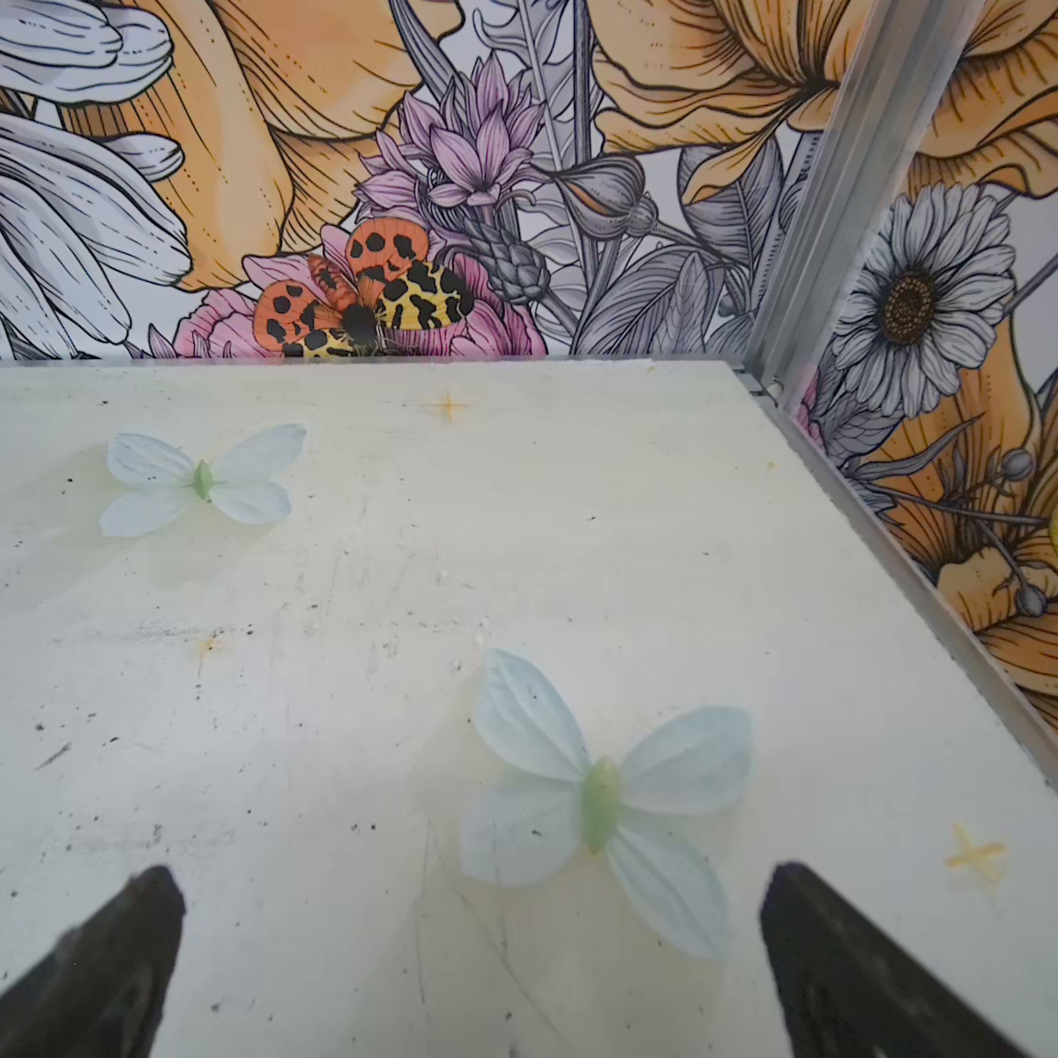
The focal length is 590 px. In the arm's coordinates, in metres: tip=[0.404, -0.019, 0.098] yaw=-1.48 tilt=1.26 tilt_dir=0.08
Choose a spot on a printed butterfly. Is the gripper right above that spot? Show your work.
Printed butterfly: at (387, 288)
Spot straight below the gripper: (457, 1018)
Offset right in the image ≈ -0.051 m
Offset up in the image ≈ 0.376 m
Image right, in the arm's axes = (cos(yaw), sin(yaw)) = (cos(-1.48), sin(-1.48)) = (0.091, -0.996)
Image up, in the arm's axes = (-sin(yaw), cos(yaw)) = (0.996, 0.091)
Move = offset right × image right + offset up × image up = -0.051 × (0.091, -0.996) + 0.376 × (0.996, 0.091) = (0.370, 0.085) m
Target = tip + move = (0.404, -0.019) + (0.370, 0.085) = (0.774, 0.066) m
Distance to move = √(0.370² + 0.085²) = 0.380 m
Lined up (within 0.02 m)? 0.380 ≥ 0.02, so no
